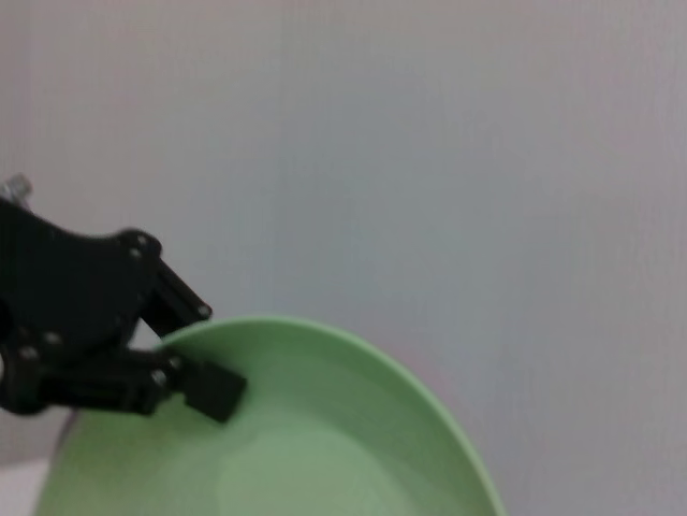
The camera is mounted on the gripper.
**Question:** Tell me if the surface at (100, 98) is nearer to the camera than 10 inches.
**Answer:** nope

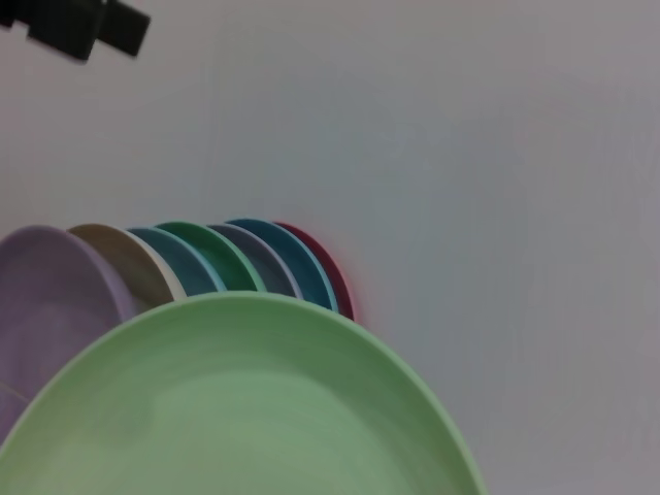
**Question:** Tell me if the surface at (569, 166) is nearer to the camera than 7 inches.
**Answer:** nope

